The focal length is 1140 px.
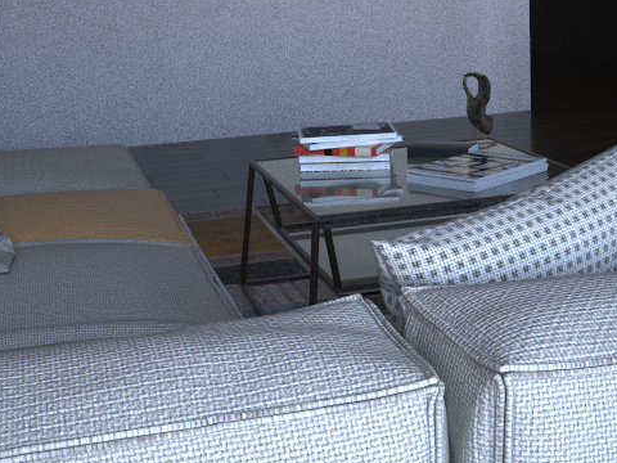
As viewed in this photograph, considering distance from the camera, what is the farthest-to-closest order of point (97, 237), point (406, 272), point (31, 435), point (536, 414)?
point (97, 237), point (406, 272), point (536, 414), point (31, 435)

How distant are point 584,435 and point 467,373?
0.39 ft

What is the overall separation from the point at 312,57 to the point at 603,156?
484cm

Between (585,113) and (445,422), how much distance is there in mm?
5573

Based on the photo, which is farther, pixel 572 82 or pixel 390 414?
pixel 572 82

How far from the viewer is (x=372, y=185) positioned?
9.47 feet

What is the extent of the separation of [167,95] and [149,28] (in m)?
0.37

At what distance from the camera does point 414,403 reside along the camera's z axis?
992mm

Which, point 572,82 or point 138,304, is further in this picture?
point 572,82

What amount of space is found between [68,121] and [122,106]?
0.96 feet

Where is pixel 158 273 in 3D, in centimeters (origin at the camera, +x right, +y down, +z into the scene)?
(-30, 8, 227)

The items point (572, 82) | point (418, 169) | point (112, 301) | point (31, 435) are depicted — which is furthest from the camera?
point (572, 82)

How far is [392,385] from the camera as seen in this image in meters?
0.99

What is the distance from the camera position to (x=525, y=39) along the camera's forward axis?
21.3 ft

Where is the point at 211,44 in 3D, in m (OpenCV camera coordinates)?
(-0.52, -1.00, 6.05)

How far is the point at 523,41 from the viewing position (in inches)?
255

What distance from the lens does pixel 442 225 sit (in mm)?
1317

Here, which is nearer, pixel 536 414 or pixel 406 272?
pixel 536 414

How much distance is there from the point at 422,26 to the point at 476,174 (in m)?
3.66

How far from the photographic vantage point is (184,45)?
237 inches

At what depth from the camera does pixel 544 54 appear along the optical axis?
31.1 feet

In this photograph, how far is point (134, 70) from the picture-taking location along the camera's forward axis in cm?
599

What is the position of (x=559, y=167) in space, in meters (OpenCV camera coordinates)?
(0.66, -0.17, 2.98)
